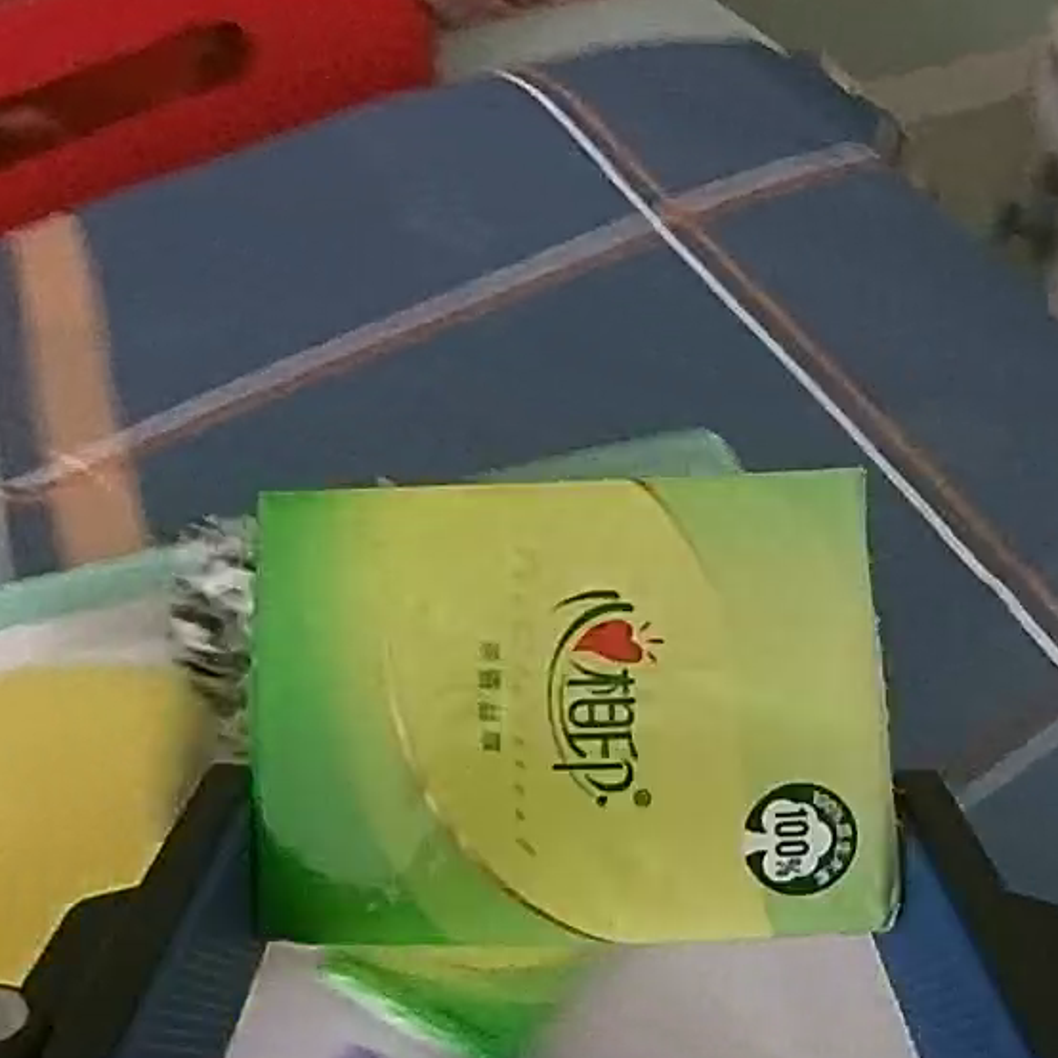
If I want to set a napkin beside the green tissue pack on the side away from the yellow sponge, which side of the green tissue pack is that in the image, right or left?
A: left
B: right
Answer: B
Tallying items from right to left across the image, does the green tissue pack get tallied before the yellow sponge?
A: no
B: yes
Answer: B
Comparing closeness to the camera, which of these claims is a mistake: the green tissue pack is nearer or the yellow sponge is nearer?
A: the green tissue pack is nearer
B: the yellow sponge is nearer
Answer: B
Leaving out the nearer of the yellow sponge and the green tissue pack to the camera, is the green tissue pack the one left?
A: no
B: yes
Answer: A
